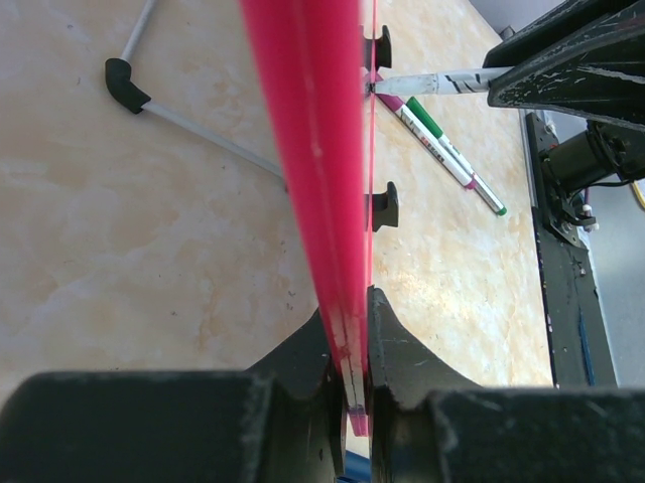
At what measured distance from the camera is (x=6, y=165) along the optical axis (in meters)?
0.163

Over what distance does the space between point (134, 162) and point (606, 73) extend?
199mm

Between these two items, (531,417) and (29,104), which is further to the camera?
(29,104)

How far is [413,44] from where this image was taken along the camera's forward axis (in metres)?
0.423

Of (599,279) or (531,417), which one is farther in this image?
(599,279)

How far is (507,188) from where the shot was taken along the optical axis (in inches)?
17.46

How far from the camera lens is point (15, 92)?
0.174 metres

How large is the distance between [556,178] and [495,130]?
10.5 cm

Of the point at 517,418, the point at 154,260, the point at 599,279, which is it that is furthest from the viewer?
the point at 599,279

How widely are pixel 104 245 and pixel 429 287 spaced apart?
0.673 ft

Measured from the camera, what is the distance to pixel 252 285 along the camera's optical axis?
0.682 ft

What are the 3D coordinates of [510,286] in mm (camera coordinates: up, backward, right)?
(-40, -373, 166)

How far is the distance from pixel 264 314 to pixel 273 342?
0.014 m

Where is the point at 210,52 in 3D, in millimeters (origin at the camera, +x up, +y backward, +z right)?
(104, -244, -61)

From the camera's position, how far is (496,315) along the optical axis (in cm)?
34.0

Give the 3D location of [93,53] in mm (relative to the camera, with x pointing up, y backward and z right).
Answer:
(84, -200, -102)

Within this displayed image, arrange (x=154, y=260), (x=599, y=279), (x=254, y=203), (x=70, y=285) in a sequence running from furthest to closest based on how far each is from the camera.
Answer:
(x=599, y=279) > (x=254, y=203) > (x=154, y=260) > (x=70, y=285)

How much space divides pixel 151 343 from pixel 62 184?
6.9cm

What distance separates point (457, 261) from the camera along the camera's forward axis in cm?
33.3

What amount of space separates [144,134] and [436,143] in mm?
245

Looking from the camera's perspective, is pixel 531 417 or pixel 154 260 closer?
pixel 531 417

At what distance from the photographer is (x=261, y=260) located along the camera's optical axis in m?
0.216

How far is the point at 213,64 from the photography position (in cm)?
24.2
